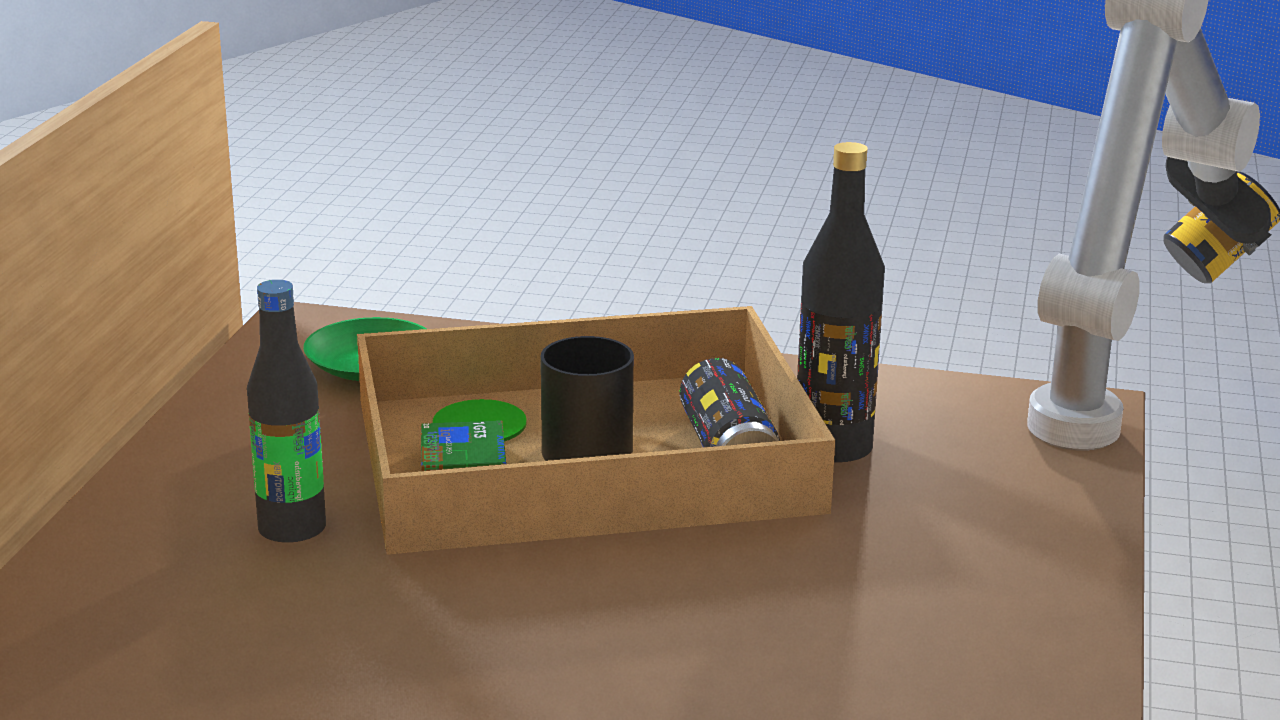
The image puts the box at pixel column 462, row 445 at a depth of 1.9 metres.
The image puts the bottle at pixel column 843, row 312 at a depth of 1.8 metres.
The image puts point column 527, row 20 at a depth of 5.5 metres.
